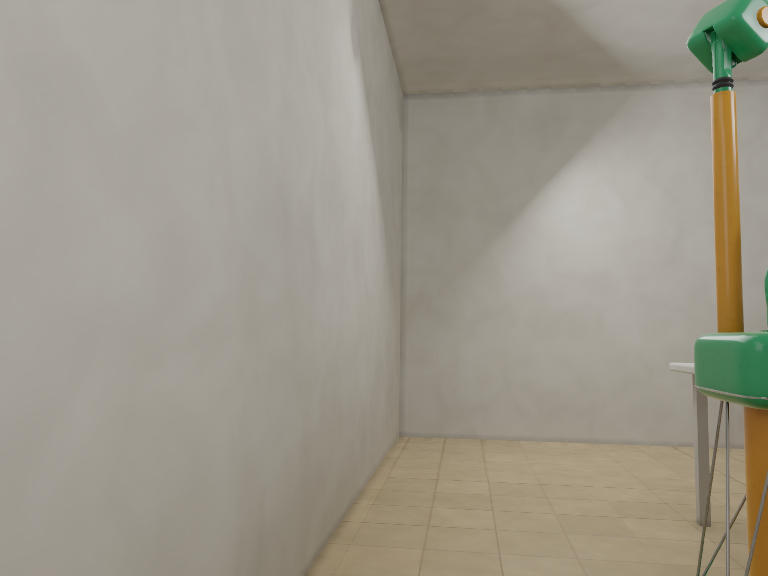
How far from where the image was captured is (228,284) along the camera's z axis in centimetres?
144.5

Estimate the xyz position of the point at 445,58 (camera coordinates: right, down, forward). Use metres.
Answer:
(0.476, -1.778, 4.665)

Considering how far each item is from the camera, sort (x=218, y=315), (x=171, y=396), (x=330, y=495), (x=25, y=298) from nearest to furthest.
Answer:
(x=25, y=298), (x=171, y=396), (x=218, y=315), (x=330, y=495)

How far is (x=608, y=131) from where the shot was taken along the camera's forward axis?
5.103 metres

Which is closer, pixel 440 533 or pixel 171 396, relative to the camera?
pixel 171 396

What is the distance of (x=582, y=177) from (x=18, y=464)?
4.974 meters

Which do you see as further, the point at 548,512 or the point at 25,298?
the point at 548,512

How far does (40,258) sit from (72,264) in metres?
0.066

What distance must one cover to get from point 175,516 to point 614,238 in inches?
180.18

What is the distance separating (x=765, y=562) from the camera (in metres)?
1.130

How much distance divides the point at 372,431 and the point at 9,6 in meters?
3.201

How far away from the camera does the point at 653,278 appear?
16.267 ft

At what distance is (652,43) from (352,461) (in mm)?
3651

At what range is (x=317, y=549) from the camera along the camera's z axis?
232.2 centimetres

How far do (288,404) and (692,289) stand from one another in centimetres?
411.6

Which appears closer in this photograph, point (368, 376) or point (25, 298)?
point (25, 298)

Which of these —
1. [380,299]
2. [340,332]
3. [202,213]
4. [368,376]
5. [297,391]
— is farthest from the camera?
[380,299]

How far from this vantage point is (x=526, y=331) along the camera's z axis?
506.1 centimetres

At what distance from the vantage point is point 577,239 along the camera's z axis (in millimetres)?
5066

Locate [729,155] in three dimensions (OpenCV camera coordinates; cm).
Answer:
(77.5, -29.7, 135.0)

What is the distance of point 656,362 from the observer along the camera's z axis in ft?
16.084

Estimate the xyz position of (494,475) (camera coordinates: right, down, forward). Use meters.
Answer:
(0.683, 1.160, 3.725)

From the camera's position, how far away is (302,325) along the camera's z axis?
82.65 inches
